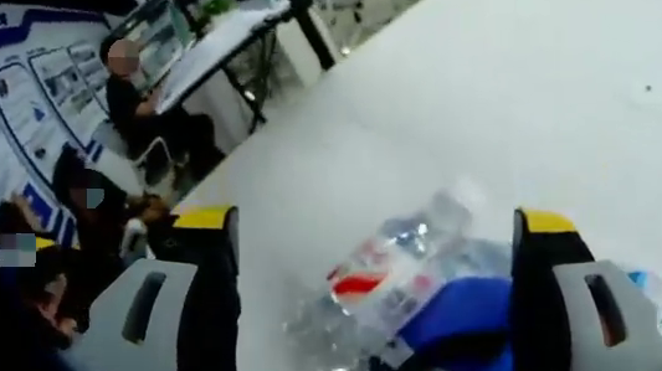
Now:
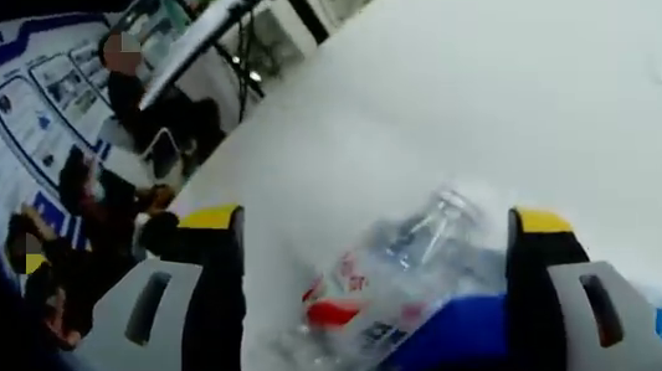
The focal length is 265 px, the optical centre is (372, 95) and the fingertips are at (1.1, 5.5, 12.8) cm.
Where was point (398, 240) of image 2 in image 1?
[406, 233]
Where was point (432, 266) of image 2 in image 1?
[436, 252]
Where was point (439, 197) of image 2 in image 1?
[442, 196]
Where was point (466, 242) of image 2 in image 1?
[462, 234]
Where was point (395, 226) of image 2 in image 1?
[404, 222]
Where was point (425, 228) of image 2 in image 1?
[429, 223]
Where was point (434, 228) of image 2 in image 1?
[437, 223]
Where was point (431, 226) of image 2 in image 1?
[435, 221]
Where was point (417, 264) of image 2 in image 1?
[423, 253]
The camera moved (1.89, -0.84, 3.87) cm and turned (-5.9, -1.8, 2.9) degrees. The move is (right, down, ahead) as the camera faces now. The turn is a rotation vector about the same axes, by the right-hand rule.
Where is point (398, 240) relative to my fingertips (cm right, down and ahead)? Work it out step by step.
Match in image 1: (406, 233)
Lens distortion: noticeable, but triangulation still works here
Corrected for the turn = (406, 233) rotated by (5.9, 1.8, -2.9) degrees = (419, 199)
Parallax in y = 199 − 240 = -41 px
Pixels from centre = 199 − 95 = 104 px
Depth = (focal length × move down − pixels from centre × move ahead) ÷ parallax = (265 × (-0.84) − 104 × 3.87) ÷ (-41) = (-222.6 − 402.48) ÷ (-41) = -625.08 ÷ (-41) = 15.2 cm
Right of the camera ≈ 1.7 cm
Down from the camera ≈ 9.3 cm
Offset = (right, down, depth) − fingertips = (1.7, 9.3, 15.2) − (1.1, 5.5, 12.8) = (0.6, 3.8, 2.4) cm
Between the fingers? no
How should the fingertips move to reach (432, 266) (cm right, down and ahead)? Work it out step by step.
Match in image 1: (436, 252)
Lens distortion: noticeable, but triangulation still works here
Corrected for the turn = (436, 252) rotated by (5.9, 1.8, -2.9) degrees = (448, 215)
Parallax in y = 215 − 266 = -51 px
Pixels from centre = 215 − 95 = 120 px
Depth = (focal length × move down − pixels from centre × move ahead) ÷ parallax = (265 × (-0.84) − 120 × 3.87) ÷ (-51) = (-222.6 − 464.4) ÷ (-51) = -687 ÷ (-51) = 13.5 cm
Right of the camera ≈ 3.7 cm
Down from the camera ≈ 10.5 cm
Offset = (right, down, depth) − fingertips = (3.7, 10.5, 13.5) − (1.1, 5.5, 12.8) = (2.6, 5.0, 0.7) cm
Between the fingers? no
